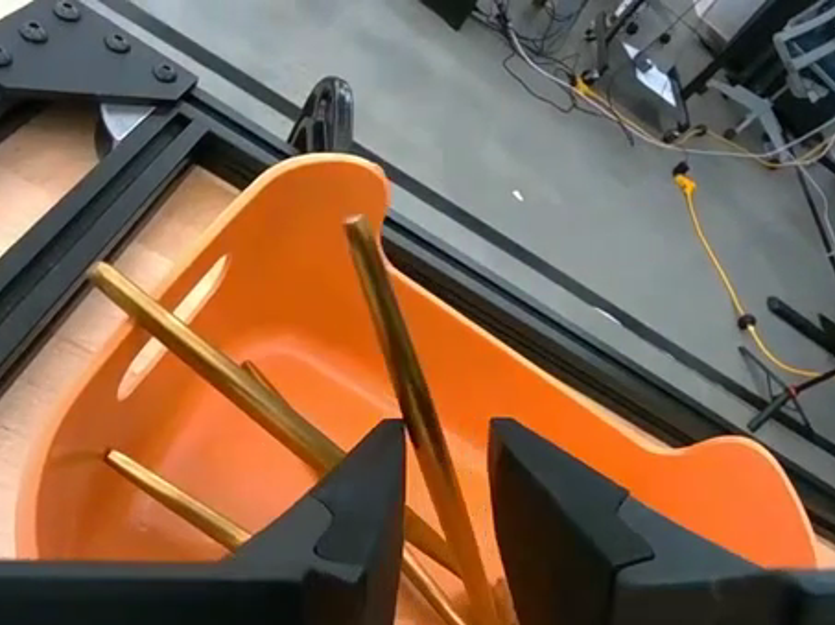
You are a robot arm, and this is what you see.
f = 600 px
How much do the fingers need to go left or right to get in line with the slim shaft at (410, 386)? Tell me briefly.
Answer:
About 0.6 cm to the left.
